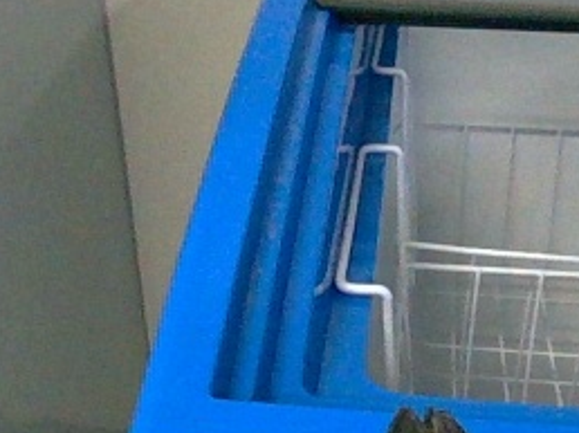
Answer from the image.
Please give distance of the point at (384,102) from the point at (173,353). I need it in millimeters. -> 292 millimeters
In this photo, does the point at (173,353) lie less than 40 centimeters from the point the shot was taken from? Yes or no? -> Yes
